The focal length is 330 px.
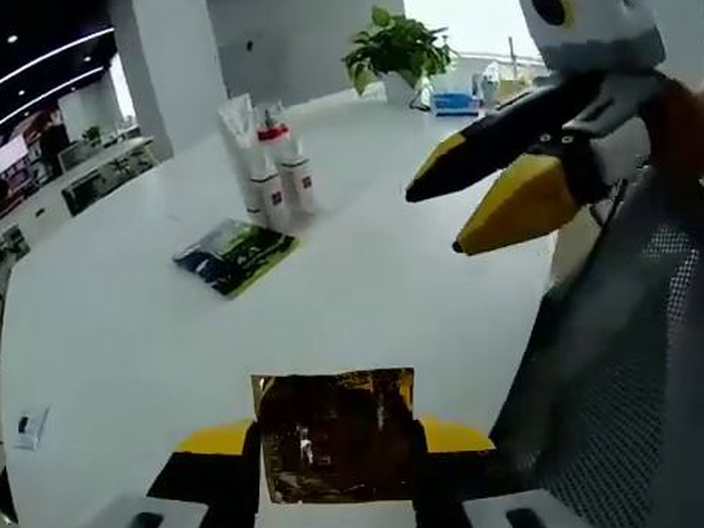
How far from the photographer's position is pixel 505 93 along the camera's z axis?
0.762m

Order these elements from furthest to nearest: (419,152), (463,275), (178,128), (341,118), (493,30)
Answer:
(178,128)
(493,30)
(341,118)
(419,152)
(463,275)

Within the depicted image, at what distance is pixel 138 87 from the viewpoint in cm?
199.2

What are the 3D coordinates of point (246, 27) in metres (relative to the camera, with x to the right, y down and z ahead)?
(-0.989, -2.355, 2.477)

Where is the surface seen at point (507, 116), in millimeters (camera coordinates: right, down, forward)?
(85, -80, 150)

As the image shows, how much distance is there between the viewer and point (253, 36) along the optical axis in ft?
8.222

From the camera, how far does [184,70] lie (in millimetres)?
2042

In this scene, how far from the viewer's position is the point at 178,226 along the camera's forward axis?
1.626 feet

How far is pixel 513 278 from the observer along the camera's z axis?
291 millimetres

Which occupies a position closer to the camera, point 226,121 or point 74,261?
point 226,121

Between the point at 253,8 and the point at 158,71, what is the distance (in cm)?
120.0

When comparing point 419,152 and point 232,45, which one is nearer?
point 419,152

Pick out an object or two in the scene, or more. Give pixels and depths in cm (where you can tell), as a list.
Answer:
- round white table (130, 331): 30.1 cm
- potted plant (400, 37): 89.6 cm
- small card (31, 426)
- gold foil sachet (335, 457): 9.6 cm
- grey mesh chair (655, 392)

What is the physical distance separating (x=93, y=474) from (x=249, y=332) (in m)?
0.201

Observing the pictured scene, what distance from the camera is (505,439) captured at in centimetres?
17.2

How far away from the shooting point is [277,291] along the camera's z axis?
1.063 feet

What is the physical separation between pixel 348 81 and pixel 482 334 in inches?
107.67

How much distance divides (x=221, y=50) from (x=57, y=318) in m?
3.508
